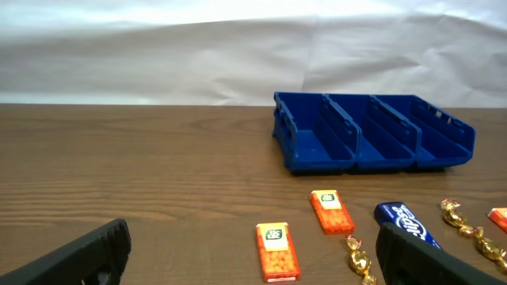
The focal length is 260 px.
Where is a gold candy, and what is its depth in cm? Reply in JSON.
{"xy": [360, 261], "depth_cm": 27.4}
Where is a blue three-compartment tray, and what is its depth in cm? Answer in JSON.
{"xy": [342, 131], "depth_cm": 41.3}
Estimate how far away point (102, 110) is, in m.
0.556
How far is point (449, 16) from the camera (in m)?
0.558
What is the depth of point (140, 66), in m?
0.548
